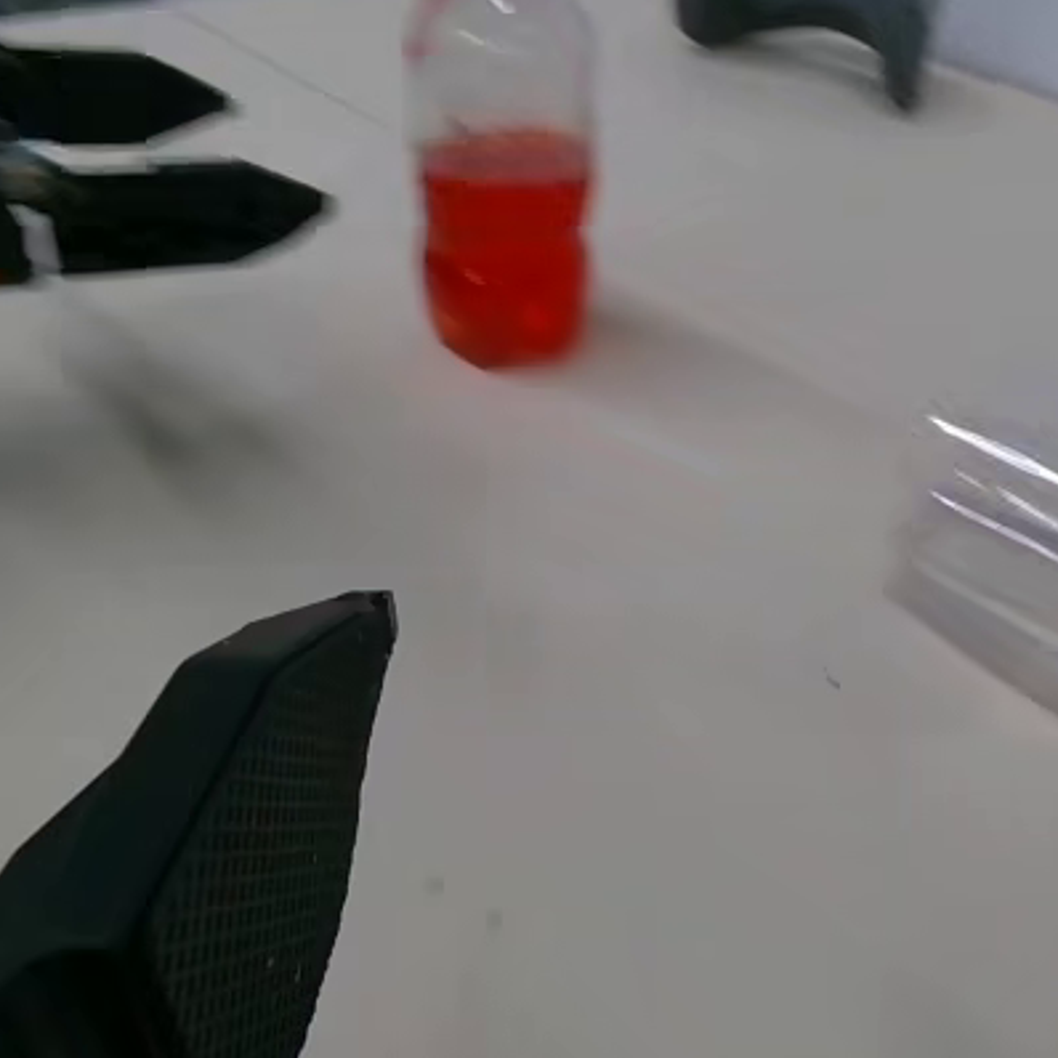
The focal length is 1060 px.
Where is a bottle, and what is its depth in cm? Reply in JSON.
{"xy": [501, 33], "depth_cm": 31.3}
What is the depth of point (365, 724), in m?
0.095
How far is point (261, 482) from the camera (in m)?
0.330
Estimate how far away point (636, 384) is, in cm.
39.6
